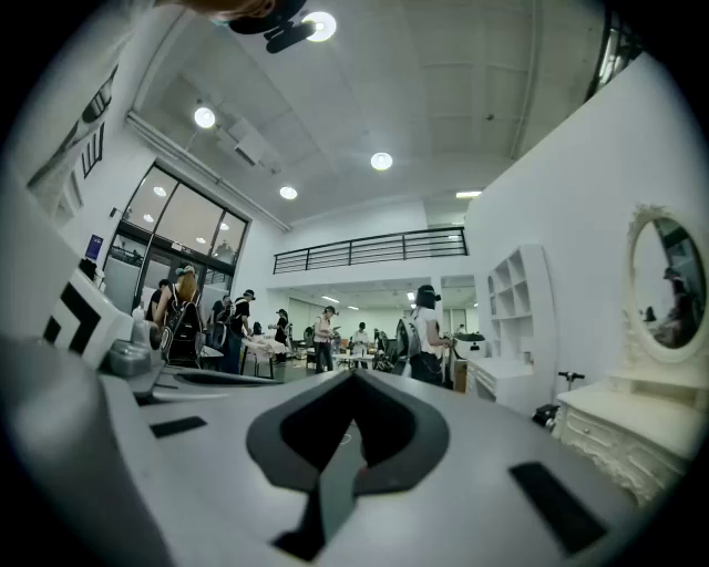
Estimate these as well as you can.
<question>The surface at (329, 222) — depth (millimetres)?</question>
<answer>5511 mm</answer>
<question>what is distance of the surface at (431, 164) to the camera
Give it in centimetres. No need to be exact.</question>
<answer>368 cm</answer>
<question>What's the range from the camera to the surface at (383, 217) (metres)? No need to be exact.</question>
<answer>4.78 m</answer>
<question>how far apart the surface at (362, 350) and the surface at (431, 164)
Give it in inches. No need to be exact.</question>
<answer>208 in</answer>
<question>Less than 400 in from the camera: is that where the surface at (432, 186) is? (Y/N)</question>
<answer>Y</answer>
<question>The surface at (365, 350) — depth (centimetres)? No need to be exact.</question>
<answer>408 cm</answer>
